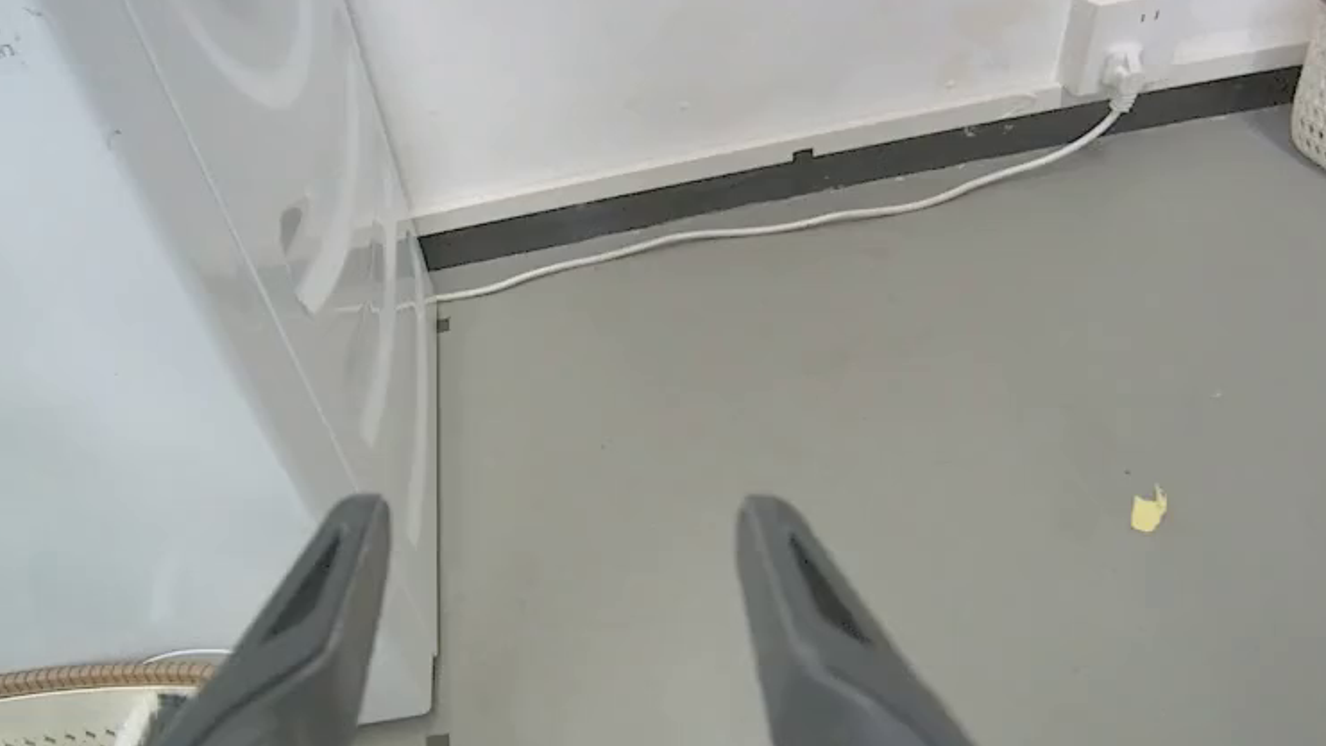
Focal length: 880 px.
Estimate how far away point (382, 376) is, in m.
0.595
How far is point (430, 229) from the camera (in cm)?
88.5
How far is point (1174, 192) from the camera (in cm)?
81.3
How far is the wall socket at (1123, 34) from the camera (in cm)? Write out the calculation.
Actual size ≈ 10.6 cm
Edges: (1064, 45), (1185, 24)
Apparent size = √((1185 − 1064)² + (45 − 24)²) = 123 px
Depth = focal length × actual size / apparent size = 880 × 10.6 / 123 = 75.8 cm
